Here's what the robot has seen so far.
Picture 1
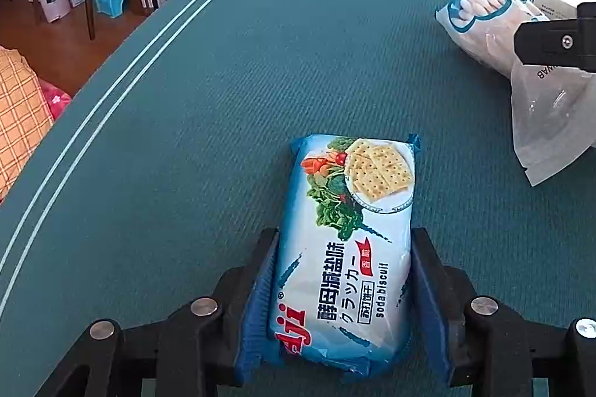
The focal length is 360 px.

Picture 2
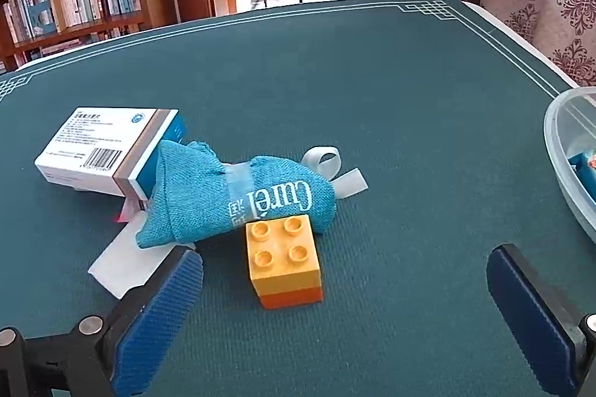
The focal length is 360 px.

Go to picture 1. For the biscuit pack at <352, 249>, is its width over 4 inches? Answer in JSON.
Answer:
{"result": false}
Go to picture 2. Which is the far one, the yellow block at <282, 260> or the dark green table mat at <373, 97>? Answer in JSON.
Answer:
{"result": "dark green table mat"}
